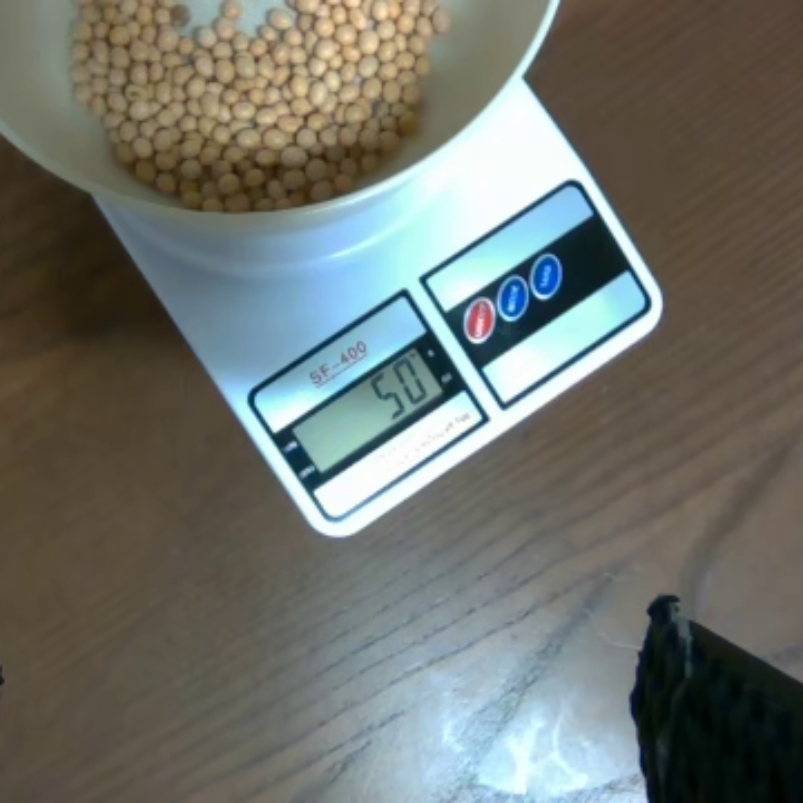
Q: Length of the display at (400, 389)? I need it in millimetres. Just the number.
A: 51
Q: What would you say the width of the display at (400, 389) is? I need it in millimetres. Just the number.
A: 19
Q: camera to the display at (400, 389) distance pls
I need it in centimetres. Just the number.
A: 25.4
